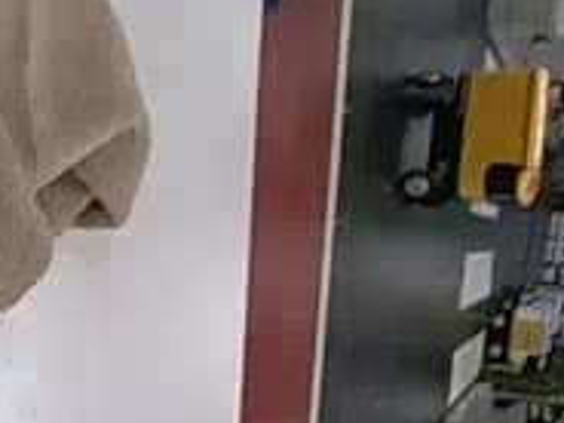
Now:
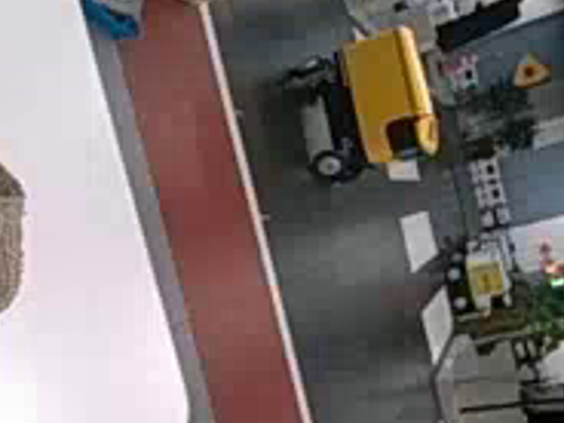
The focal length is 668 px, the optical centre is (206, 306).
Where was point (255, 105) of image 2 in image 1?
[365, 104]
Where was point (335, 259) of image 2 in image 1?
[391, 278]
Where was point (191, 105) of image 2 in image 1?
[304, 91]
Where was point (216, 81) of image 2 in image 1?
[336, 70]
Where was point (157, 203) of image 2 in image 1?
hidden
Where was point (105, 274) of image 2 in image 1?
[200, 358]
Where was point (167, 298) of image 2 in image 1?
hidden
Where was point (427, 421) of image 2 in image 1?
out of view
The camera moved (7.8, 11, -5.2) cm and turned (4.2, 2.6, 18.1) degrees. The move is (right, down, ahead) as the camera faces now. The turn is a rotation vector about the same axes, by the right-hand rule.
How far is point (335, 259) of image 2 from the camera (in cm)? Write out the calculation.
Same point in image 1: (391, 278)
Lens distortion: small
With the camera's turn undone = (391, 278) rotated by (-4.2, -2.6, -18.1) degrees = (349, 276)
Parallax in y = 276 - 259 = 17 px
Pixels from centre = 276 - 306 = -30 px
Depth = (focal length * move down - pixels from centre * move ahead) / parallax = (668 * 11 - (-30) * (-5.2)) / 17 = (7348 - 156) / 17 = 7192 / 17 = 423.1 cm
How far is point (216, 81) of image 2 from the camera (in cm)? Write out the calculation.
Same point in image 1: (336, 70)
Lens distortion: small
With the camera's turn undone = (336, 70) rotated by (-4.2, -2.6, -18.1) degrees = (233, 101)
Parallax in y = 101 - 81 = 20 px
Pixels from centre = 101 - 306 = -205 px
Depth = (focal length * move down - pixels from centre * move ahead) / parallax = (668 * 11 - (-205) * (-5.2)) / 20 = (7348 - 1066) / 20 = 6282 / 20 = 314.1 cm
